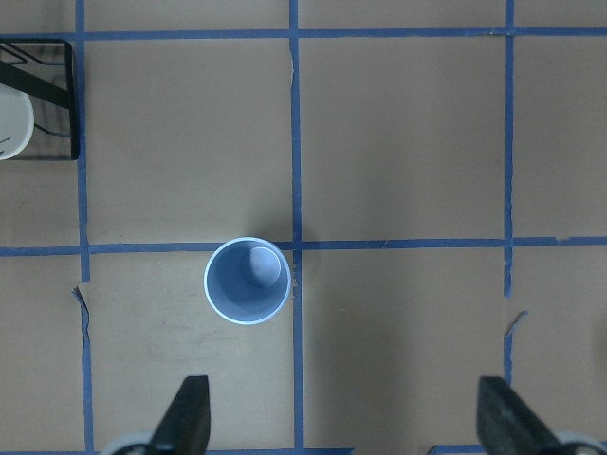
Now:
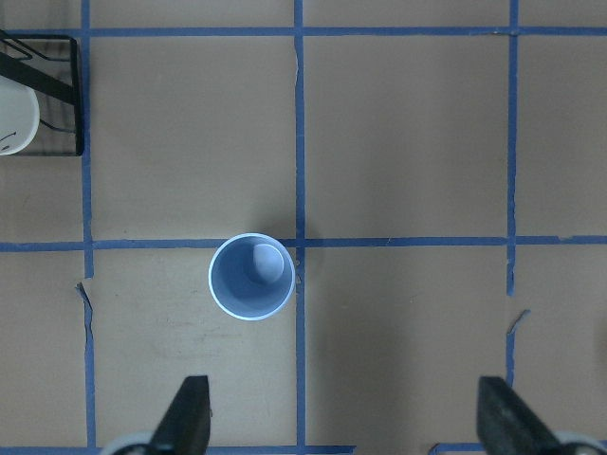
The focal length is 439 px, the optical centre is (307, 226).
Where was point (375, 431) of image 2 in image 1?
[373, 434]
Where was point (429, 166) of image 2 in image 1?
[425, 168]
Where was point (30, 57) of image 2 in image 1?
[24, 61]
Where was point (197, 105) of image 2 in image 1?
[193, 108]
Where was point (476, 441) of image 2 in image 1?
[476, 442]
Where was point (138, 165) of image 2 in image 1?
[134, 169]
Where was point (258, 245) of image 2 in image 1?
[255, 249]
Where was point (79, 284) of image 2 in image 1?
[75, 289]
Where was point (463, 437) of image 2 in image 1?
[462, 438]
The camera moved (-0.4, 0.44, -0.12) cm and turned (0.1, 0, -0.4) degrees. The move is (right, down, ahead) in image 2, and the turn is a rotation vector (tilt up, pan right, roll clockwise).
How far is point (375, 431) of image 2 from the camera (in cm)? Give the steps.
In image 1: (373, 434)
Lens distortion: small
Without the rotation = (373, 434) rotated by (-0.1, 0, 0.4) degrees = (372, 435)
Parallax in y = 435 - 431 = 4 px, too small to triangulate
Depth by eye ~ 50.5 cm
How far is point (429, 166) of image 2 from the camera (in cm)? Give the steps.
In image 1: (425, 168)
Lens distortion: small
Without the rotation = (425, 168) rotated by (-0.1, 0, 0.4) degrees = (425, 170)
Parallax in x = 425 - 429 = -4 px, too small to triangulate
Depth by eye ~ 49.8 cm
